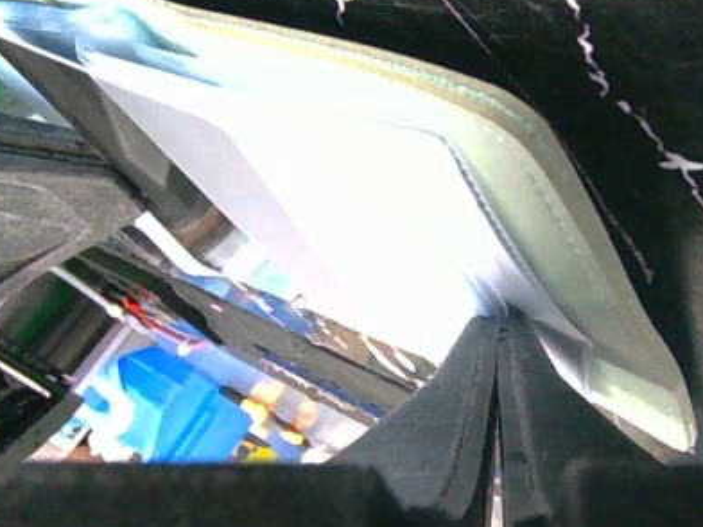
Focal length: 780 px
I'm trying to tell which is farther from the camera, the spot at (33, 49) or the spot at (424, 393).
Answer:
spot at (33, 49)
Measured from the camera, is the spot at (589, 346) farther than the spot at (128, 199)?
Answer:
no
Estimate depth: the spot at (596, 135). Answer in centimeters. No need to be exact.
Answer:
8
How far away does the spot at (560, 429) sit from the point where this was shot? Answer in centimeters. No need to be exact.
Answer:
9
Range to the spot at (201, 411)? Answer in centimeters. No need to be exact.
Answer:
93
I want to know how far the spot at (128, 199) is from the spot at (33, 49). Answer in centimeters. No need to be exact.
Answer:
4
